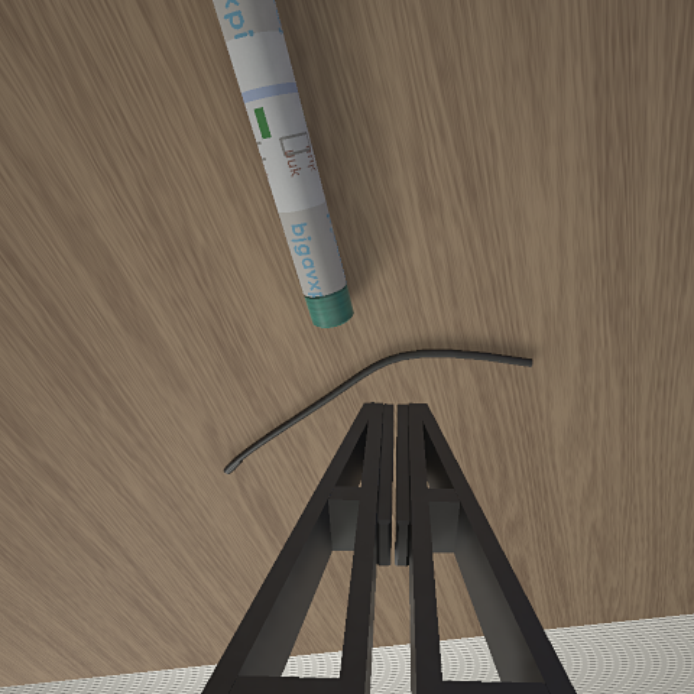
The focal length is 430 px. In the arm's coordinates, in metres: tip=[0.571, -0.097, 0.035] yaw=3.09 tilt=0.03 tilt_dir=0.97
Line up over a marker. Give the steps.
Marker: at (286, 152)
Where the gripper would land: (401, 283)
Gap right in the picture ~ -0.037 m
Gap up in the picture ~ 0.049 m
Picture right, in the arm's axes = (cos(yaw), sin(yaw)) = (cos(3.09), sin(3.09)) = (-0.999, 0.052)
Picture up, in the arm's axes = (-sin(yaw), cos(yaw)) = (-0.052, -0.999)
Move = gap right * picture right + gap up * picture up = -0.037 * (-0.999, 0.052) + 0.049 * (-0.052, -0.999) = (0.034, -0.051) m
Target = tip + move = (0.571, -0.097) + (0.034, -0.051) = (0.605, -0.148) m
Length of the move = sqrt(0.034**2 + (-0.051)**2) = 0.061 m
Already lined up (within 0.02 m)? 0.061 >= 0.02, so no
